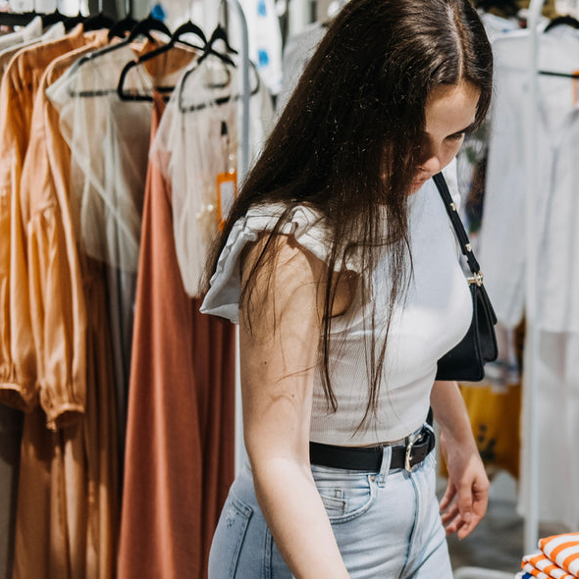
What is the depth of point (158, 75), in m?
2.326
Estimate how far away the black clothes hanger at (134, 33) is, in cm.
231.8
